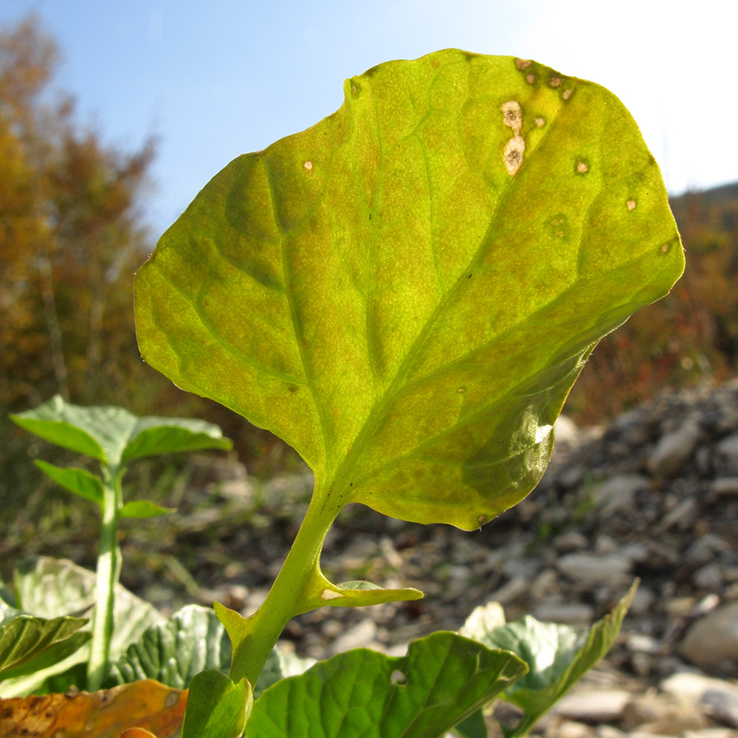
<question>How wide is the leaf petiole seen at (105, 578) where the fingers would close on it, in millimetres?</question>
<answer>8 mm</answer>
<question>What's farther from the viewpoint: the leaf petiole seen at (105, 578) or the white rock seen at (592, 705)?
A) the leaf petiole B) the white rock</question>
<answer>B</answer>
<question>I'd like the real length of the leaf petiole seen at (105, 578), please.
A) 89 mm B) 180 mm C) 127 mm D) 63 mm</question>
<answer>A</answer>
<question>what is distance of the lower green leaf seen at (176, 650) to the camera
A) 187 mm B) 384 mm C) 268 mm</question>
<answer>B</answer>
